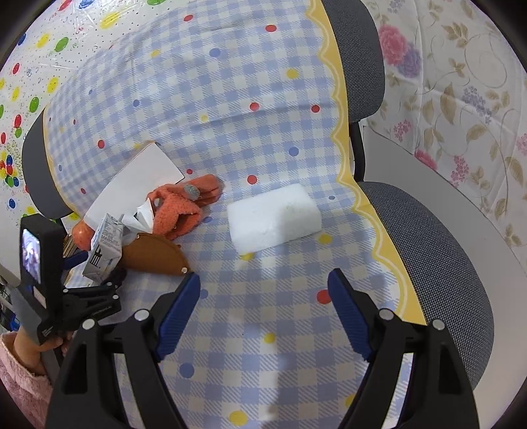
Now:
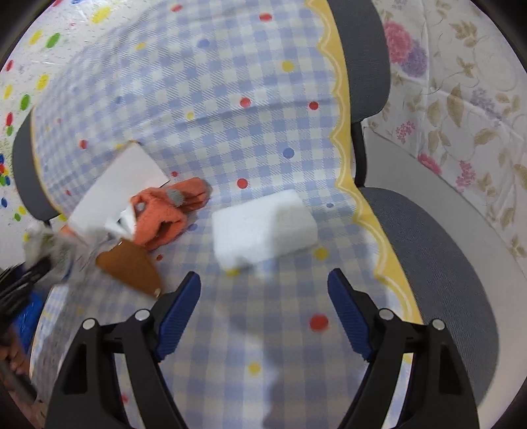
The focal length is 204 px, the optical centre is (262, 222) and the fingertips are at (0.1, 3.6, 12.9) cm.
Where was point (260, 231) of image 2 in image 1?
[269, 221]
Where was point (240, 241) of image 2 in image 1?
[251, 230]
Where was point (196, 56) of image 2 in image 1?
[209, 64]
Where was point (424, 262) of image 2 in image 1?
[418, 245]
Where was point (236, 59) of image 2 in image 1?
[245, 67]
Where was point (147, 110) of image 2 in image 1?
[163, 113]
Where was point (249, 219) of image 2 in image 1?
[259, 211]
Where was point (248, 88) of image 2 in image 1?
[256, 93]
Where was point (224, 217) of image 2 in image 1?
[236, 209]
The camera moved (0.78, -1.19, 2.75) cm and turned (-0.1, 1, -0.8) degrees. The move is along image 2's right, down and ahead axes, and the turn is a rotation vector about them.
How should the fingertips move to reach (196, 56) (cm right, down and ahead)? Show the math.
Same point in image 1: (209, 64)
Lens distortion: too large to triangulate
Depth by eye ≈ 17.5 cm
Right of the camera ≈ -8.0 cm
Down from the camera ≈ -20.1 cm
From the fingertips = (right, down, depth) − fingertips = (-8.0, -20.1, 17.5) − (0.1, 3.6, 12.9) = (-8.1, -23.7, 4.6) cm
Is that point where the fingertips would close? no
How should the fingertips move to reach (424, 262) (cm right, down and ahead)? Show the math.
Same point in image 1: (418, 245)
Lens distortion: too large to triangulate
Depth by eye ≈ 14.9 cm
Right of the camera ≈ 15.8 cm
Down from the camera ≈ 3.9 cm
From the fingertips = (right, down, depth) − fingertips = (15.8, 3.9, 14.9) − (0.1, 3.6, 12.9) = (15.7, 0.3, 2.0) cm
Is that point where the fingertips would close? no
